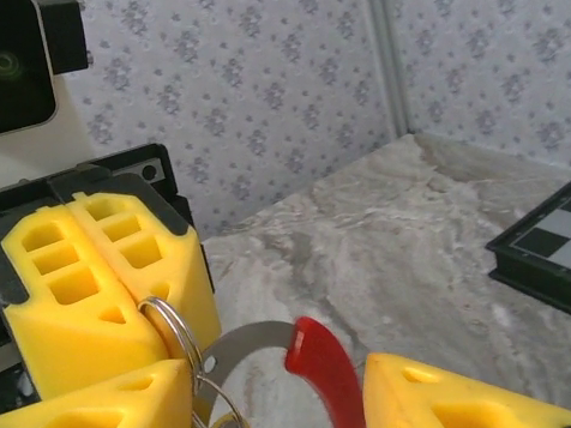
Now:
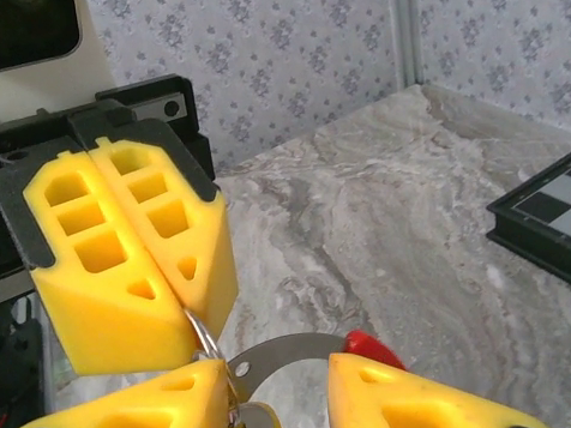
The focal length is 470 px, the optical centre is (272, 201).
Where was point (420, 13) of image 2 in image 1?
[405, 67]
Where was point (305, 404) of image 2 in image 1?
out of view
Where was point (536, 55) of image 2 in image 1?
[519, 98]
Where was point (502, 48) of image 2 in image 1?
[485, 94]
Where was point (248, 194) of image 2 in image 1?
[251, 251]
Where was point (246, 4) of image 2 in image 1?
[238, 70]
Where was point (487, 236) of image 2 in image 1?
[490, 276]
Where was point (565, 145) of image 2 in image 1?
[558, 181]
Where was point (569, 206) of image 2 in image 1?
[566, 239]
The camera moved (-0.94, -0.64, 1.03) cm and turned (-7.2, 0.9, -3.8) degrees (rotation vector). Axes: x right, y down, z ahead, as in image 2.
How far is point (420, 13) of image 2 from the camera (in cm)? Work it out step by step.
In image 1: (405, 67)
Lens distortion: small
Without the rotation = (405, 67) rotated by (7.2, -0.9, 3.8) degrees = (414, 11)
Disparity in x = 414 - 420 = -6 px, too small to triangulate
Depth by eye ≈ 84.1 cm
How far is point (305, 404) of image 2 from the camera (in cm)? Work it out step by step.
In image 1: out of view, so can't triangulate
Depth by eye ≈ 41.0 cm
